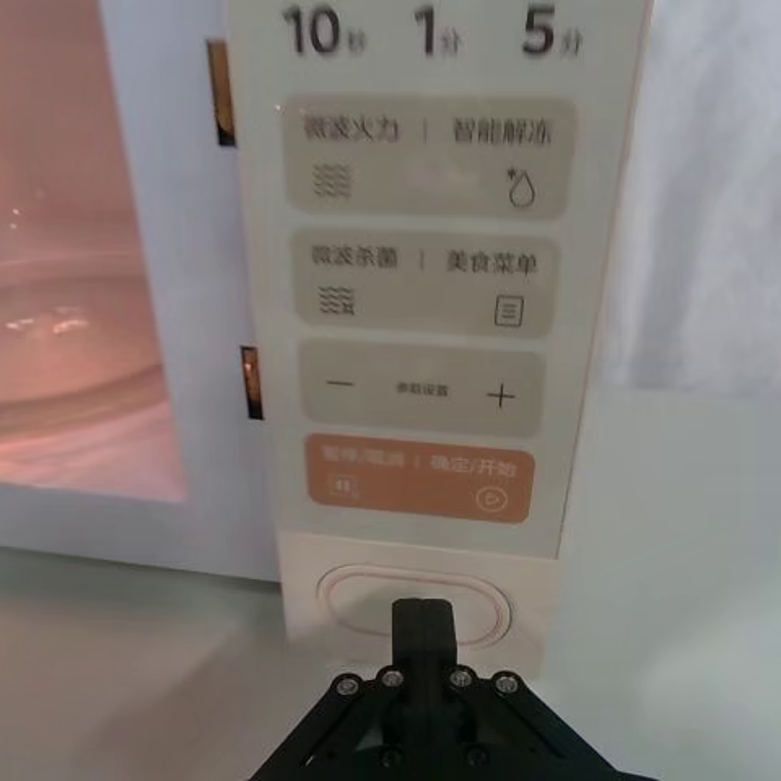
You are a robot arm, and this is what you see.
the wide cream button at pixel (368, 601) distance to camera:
19 centimeters.
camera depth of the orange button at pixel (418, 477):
16 centimeters.
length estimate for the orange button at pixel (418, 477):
6 centimeters.
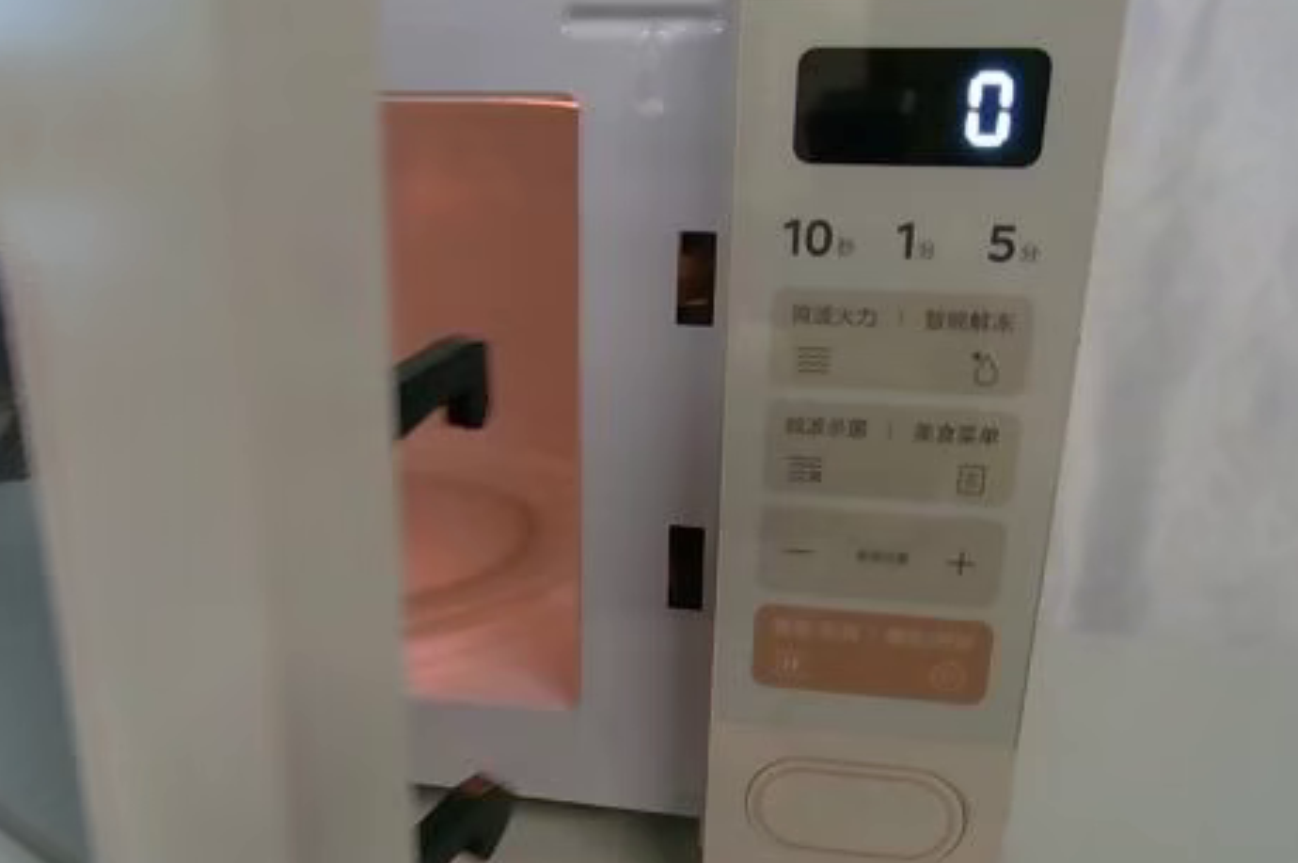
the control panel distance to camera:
29 centimeters.
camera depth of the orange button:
28 centimeters.
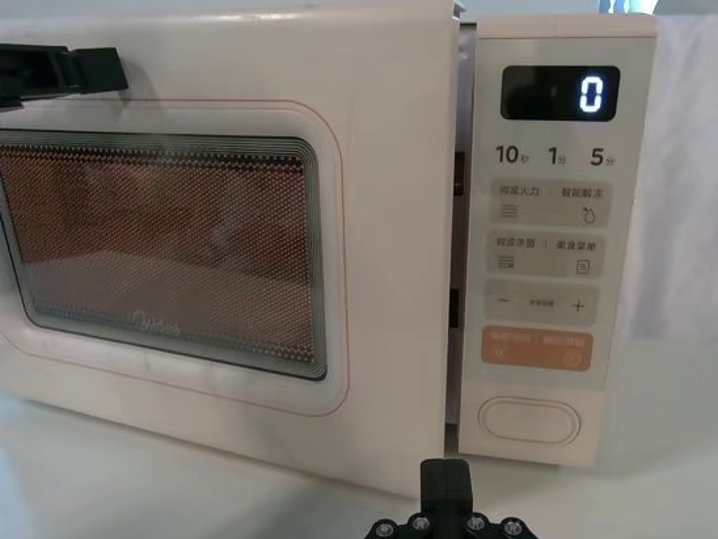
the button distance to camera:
29 centimeters.
